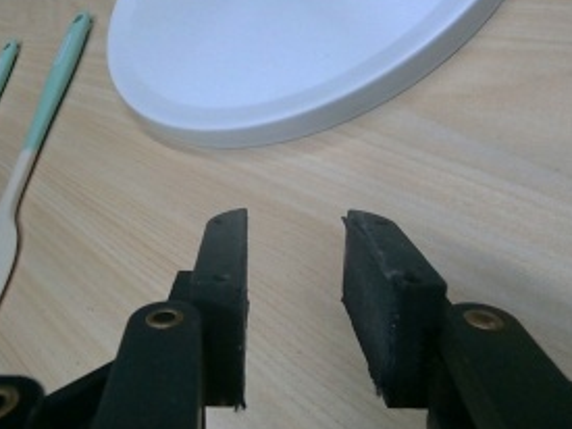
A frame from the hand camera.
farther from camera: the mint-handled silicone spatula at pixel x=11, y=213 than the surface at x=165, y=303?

Yes

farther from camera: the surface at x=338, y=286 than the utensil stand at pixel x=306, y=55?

No

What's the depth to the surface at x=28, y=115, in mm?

I'd estimate 265 mm.

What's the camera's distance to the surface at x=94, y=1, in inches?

Approximately 11.5 in.

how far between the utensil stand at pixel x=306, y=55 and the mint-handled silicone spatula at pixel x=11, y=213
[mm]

About 172 mm apart.

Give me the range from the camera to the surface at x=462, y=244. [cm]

The surface at x=462, y=244 sits about 13.5 cm away.

